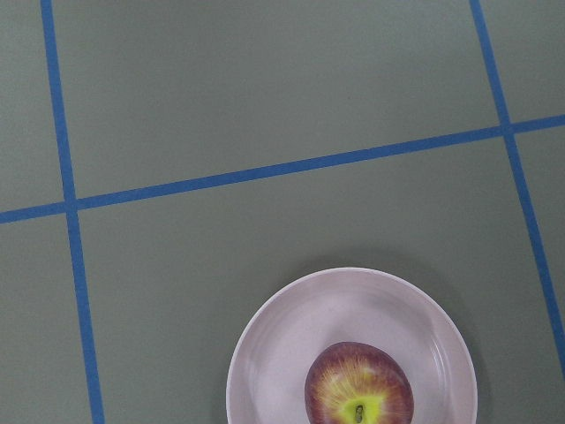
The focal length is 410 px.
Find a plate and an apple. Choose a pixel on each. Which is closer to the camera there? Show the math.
Plate: at (282, 353), depth ~ 34.7 cm
Apple: at (359, 387), depth ~ 28.0 cm
Comparison: 28.0 < 34.7
Closer to the camera: apple
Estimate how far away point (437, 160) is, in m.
0.376
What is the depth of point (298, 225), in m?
0.366
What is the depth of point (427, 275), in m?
0.364
